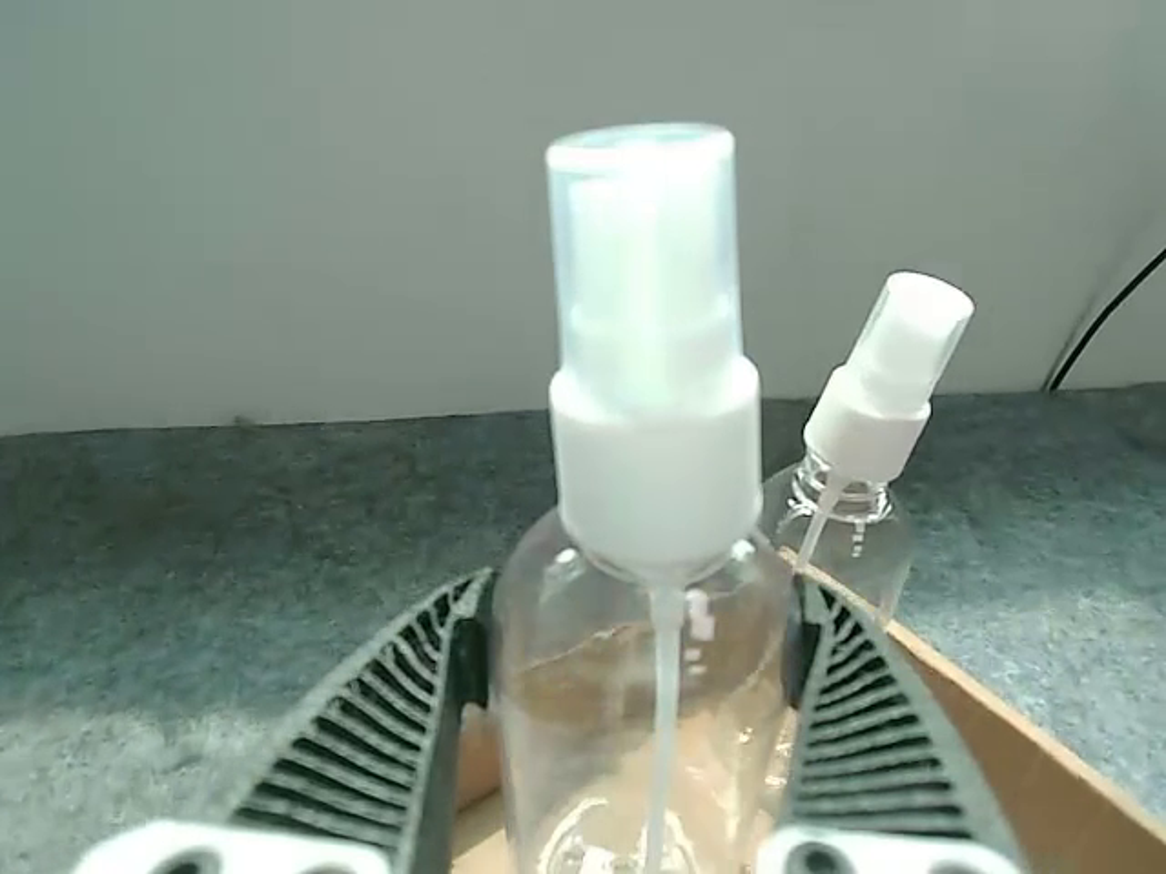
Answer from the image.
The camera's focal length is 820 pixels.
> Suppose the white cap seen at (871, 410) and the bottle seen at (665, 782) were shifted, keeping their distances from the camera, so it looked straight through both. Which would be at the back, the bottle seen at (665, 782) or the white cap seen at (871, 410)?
the white cap
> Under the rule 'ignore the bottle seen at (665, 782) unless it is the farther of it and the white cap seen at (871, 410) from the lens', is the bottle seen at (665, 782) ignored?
yes
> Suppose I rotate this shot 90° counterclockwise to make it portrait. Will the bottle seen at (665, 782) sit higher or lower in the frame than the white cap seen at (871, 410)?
lower
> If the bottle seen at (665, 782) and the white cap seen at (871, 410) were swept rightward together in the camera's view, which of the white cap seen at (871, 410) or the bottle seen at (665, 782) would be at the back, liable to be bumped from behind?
the bottle
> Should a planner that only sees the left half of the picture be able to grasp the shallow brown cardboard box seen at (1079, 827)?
no
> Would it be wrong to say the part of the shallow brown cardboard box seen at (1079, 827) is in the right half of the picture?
no
